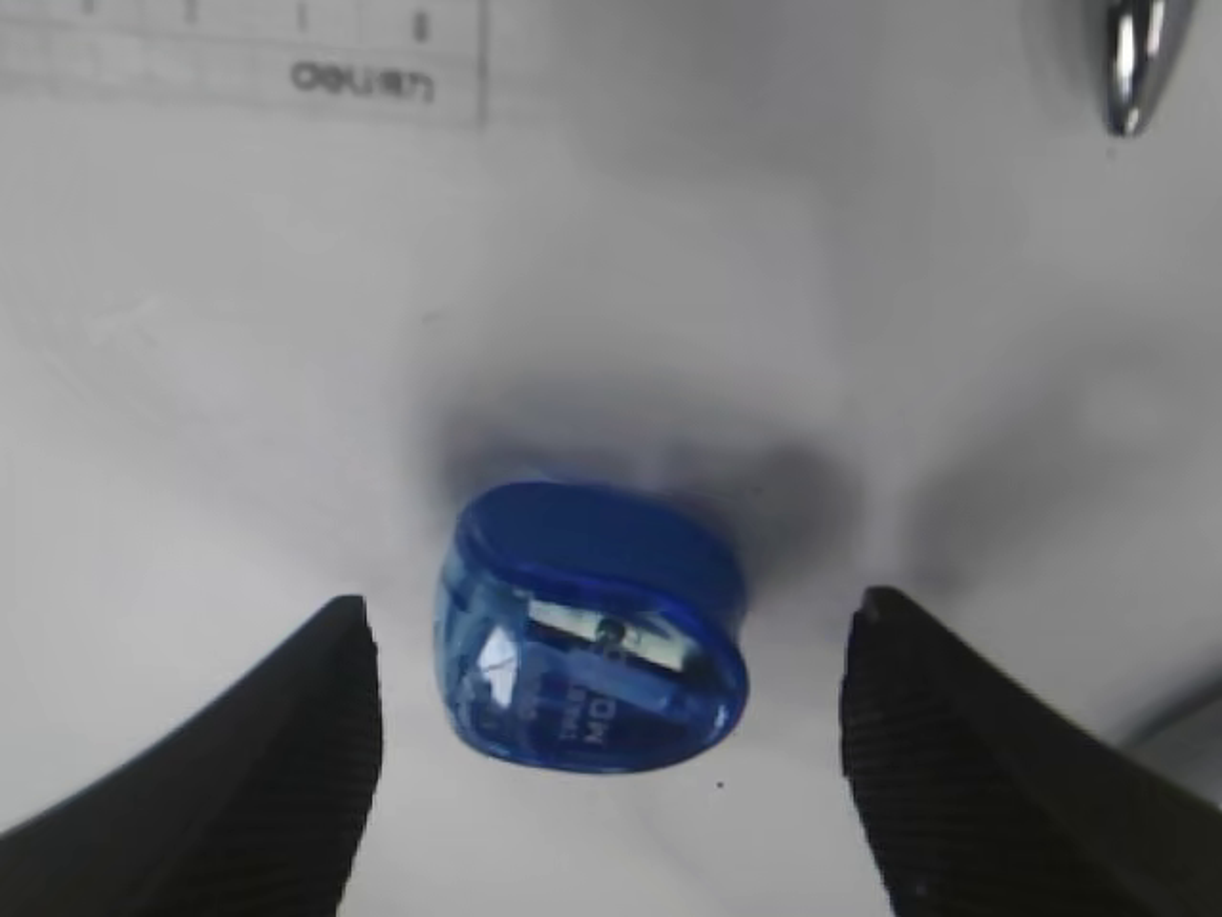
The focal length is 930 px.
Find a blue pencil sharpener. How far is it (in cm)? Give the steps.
Position in the image: (592, 606)
Opposite edges: (436, 627), (737, 627)
Apparent size = 737 - 436 = 301 px
Actual size ≈ 3.9 cm
Distance = focal length · actual size / apparent size = 930 · 3.9 / 301 = 12.0 cm
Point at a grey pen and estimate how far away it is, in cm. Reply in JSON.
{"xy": [1148, 29], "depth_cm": 8.0}
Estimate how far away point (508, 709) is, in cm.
12.1
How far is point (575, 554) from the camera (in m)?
0.11
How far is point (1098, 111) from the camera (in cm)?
9.0
